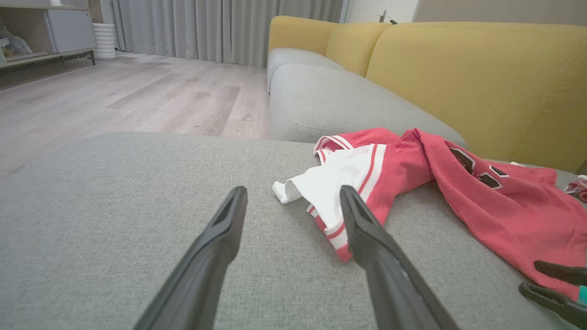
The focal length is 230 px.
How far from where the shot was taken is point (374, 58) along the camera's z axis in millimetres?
1477

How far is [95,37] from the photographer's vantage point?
2.251 m

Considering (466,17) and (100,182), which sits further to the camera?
(466,17)

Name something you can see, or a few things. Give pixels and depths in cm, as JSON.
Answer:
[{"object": "garment", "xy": [464, 183], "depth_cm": 24.6}]

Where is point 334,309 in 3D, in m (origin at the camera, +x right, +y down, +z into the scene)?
(0.028, 0.098, 0.153)

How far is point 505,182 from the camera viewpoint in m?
0.272

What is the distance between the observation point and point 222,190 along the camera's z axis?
247mm

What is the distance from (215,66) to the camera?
2.988 m

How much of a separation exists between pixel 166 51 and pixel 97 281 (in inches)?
152.54

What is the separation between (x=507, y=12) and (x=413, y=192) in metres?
1.224

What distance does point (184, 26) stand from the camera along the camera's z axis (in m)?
3.132

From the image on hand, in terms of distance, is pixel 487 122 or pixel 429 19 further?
pixel 429 19

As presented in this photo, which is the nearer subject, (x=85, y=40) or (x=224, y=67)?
(x=85, y=40)

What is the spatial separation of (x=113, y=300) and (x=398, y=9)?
7.537 ft

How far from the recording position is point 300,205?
0.239 meters

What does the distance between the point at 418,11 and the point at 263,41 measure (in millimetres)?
2259

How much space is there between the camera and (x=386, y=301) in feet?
0.206

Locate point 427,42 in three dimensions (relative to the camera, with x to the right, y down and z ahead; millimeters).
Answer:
(570, -524, 999)
